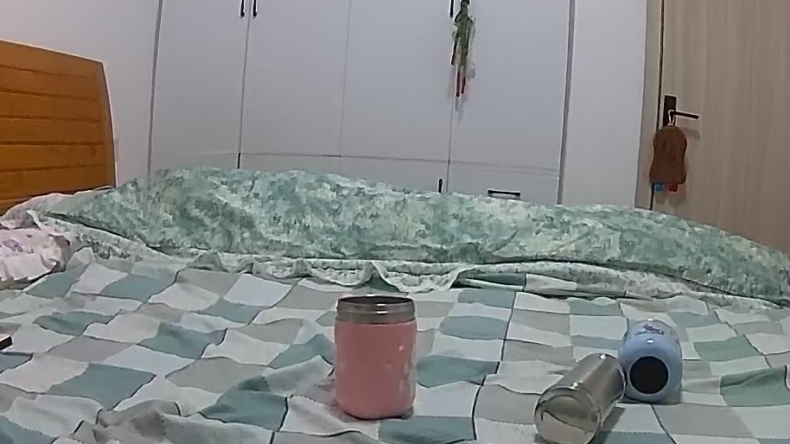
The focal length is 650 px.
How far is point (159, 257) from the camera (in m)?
1.246
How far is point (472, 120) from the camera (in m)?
2.398
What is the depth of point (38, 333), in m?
0.778
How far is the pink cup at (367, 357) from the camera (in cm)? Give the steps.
Real size ≈ 7.9 cm
Edge pixels: (334, 357), (415, 357)
Size in the image = 415 − 334 = 81 px
Depth = focal length × real size / size in the image = 650 × 7.9 / 81 = 63.4 cm
